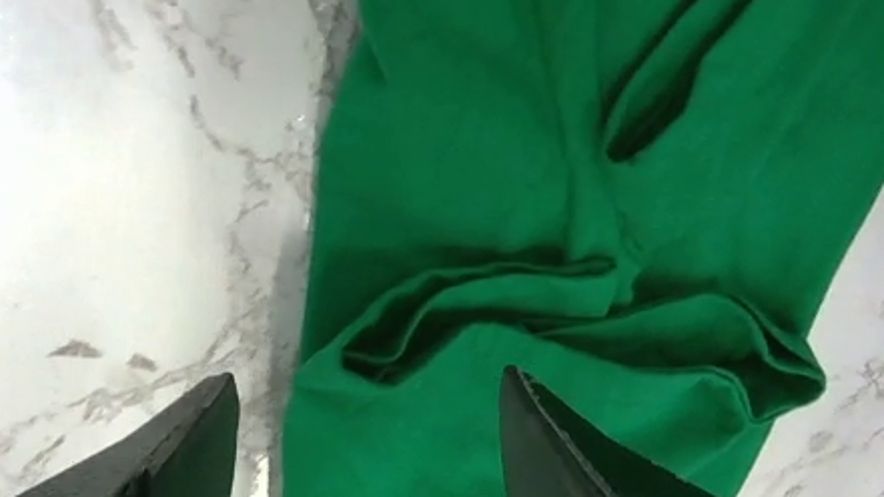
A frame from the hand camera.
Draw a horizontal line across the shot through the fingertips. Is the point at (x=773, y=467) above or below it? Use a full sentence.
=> The point at (x=773, y=467) appears below the fingertips in the shot.
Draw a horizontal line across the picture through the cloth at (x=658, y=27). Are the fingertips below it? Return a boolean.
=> True.
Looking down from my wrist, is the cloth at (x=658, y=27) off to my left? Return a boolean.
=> false
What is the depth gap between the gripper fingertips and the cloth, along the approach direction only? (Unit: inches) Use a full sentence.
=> Along where the gripper points, the separation between its tips and the cloth is 4.6 inches.
